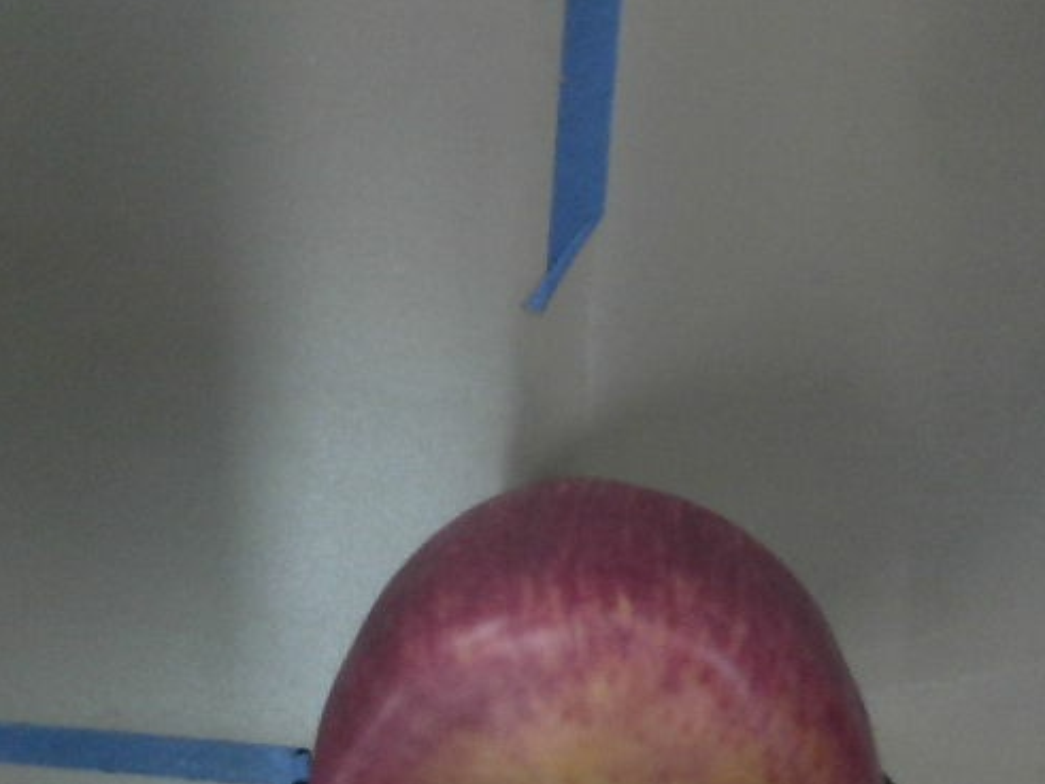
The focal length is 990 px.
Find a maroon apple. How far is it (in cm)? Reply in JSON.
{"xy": [594, 757], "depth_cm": 10.3}
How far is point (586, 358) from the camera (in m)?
0.188
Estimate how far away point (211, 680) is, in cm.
21.0
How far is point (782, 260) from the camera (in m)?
0.181
